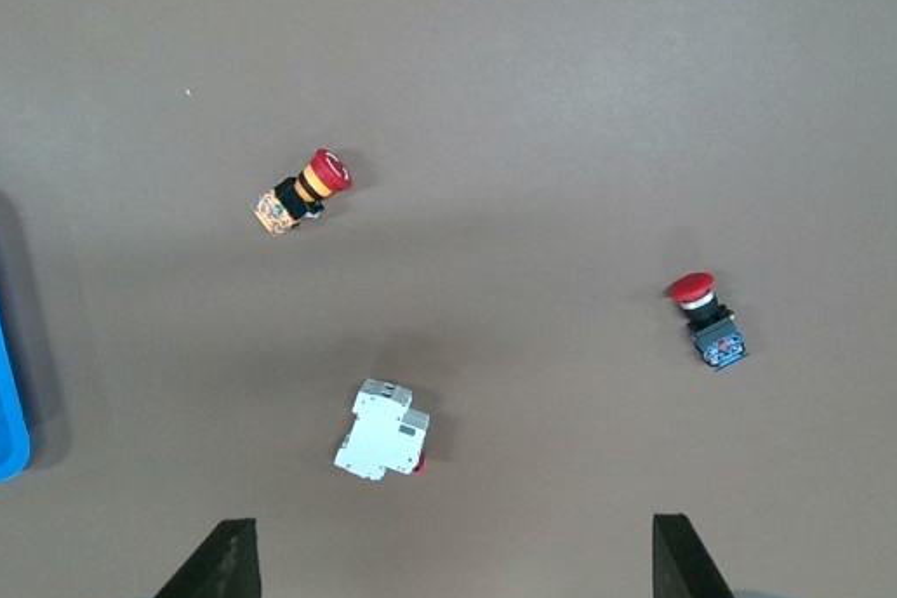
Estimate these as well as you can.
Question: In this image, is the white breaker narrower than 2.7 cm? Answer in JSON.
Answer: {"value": false}

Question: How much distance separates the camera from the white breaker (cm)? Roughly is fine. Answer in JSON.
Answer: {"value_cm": 58}

